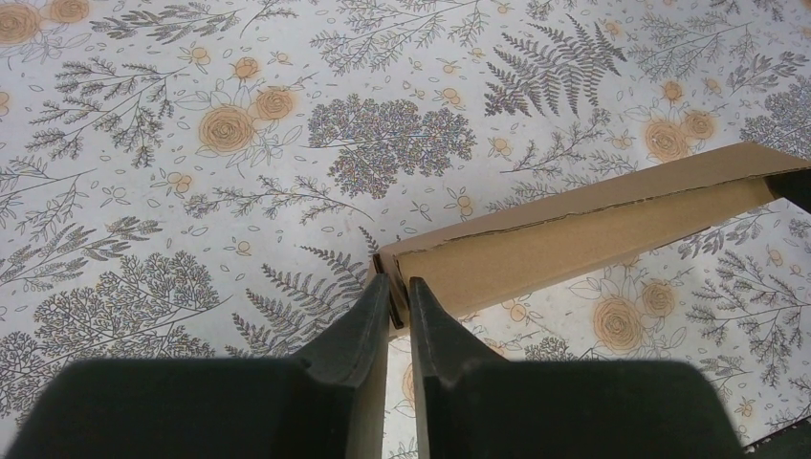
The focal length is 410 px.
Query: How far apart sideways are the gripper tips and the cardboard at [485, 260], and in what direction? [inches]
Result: About 1.3 inches to the right, I think.
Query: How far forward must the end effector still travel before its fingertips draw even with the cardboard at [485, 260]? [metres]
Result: It's 0.015 metres.
